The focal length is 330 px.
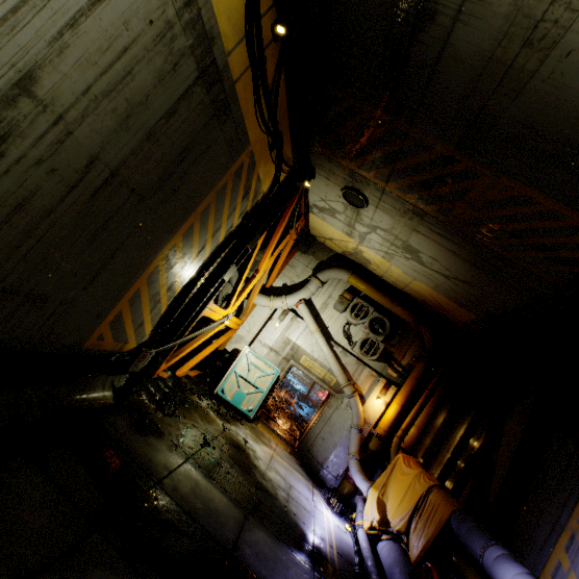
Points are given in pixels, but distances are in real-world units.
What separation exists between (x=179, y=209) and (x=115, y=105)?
2055 mm

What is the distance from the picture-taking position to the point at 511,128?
465 centimetres

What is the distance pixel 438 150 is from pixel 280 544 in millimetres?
7566

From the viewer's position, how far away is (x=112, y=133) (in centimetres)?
342

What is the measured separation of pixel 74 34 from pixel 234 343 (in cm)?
1139

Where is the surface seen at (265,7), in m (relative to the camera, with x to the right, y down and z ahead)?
(-0.32, -3.66, 4.16)

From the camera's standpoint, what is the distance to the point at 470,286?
9.29 m

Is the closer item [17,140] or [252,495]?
[17,140]

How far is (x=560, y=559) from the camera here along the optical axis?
587cm

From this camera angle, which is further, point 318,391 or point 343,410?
point 318,391

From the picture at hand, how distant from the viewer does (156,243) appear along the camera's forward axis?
17.2 ft

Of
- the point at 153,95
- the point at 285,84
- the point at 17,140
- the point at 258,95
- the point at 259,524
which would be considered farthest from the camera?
the point at 259,524

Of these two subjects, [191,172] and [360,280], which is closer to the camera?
[191,172]

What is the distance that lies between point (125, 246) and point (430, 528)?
8058 mm

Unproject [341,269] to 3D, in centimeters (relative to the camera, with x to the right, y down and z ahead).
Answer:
(197, -81, 1286)

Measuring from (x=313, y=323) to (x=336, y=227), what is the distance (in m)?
3.64

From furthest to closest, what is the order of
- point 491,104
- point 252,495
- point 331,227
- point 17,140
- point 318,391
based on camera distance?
point 318,391
point 331,227
point 252,495
point 491,104
point 17,140

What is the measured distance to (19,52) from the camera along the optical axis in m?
2.36

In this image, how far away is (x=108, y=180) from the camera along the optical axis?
374cm

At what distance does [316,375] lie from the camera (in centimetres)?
1290

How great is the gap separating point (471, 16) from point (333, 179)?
5138 millimetres

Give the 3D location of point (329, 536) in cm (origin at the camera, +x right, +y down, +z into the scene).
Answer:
(92, 570, 802)

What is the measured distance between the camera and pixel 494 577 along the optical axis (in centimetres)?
526
